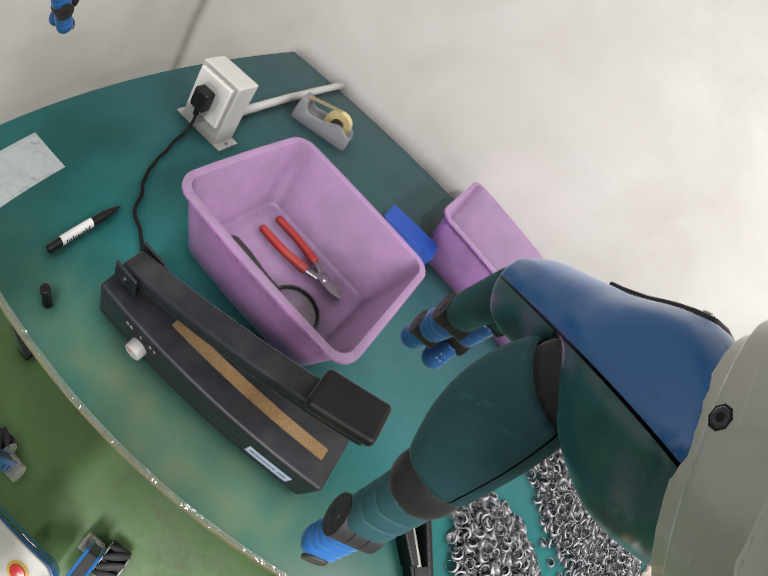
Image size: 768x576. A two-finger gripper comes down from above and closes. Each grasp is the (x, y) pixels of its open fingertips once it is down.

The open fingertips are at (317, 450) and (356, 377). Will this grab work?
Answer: Yes

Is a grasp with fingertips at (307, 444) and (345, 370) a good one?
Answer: Yes

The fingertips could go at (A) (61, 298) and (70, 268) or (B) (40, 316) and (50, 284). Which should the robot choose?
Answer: B

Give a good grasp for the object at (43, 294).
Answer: [[34, 304], [60, 298]]

